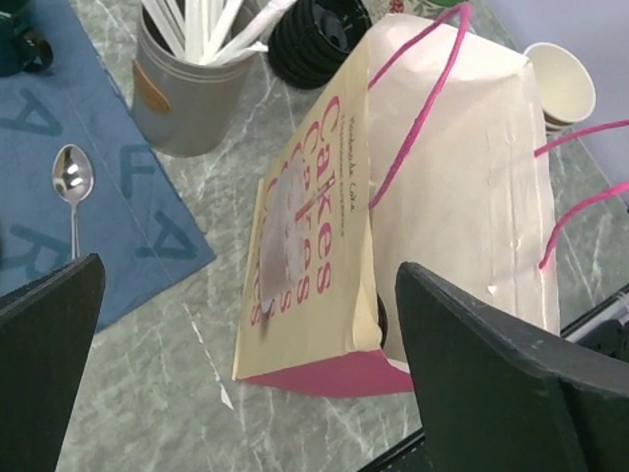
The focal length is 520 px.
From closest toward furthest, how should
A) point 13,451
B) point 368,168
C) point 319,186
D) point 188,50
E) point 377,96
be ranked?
point 13,451 → point 368,168 → point 319,186 → point 377,96 → point 188,50

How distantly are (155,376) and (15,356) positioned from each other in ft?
1.279

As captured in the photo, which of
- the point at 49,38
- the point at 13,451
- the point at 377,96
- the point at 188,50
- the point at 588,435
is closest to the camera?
the point at 588,435

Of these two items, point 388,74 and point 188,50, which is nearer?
point 388,74

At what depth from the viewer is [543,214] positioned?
32.8 cm

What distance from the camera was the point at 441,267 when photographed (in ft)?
1.333

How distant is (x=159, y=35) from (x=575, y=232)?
56.4cm

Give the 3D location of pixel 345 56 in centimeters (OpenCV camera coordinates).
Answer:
(3.3, -18.9, 54.4)

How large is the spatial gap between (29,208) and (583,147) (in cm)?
71.8

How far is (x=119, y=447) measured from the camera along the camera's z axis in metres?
0.434

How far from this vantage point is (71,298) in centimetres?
12.1

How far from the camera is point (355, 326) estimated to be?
0.885ft

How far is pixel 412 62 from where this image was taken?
0.358 metres

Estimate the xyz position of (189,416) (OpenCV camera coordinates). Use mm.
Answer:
(-111, 160, 462)

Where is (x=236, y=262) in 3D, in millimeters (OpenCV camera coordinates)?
(-79, 26, 522)

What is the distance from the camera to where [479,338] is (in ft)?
0.310

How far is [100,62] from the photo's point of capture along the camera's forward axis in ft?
1.747

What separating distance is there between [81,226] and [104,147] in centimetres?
8.6

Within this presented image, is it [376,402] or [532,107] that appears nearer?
[532,107]

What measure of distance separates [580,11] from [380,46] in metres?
0.556

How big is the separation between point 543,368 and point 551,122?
0.493m

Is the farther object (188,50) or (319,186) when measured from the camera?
(188,50)

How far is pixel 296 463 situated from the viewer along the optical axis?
0.483 meters
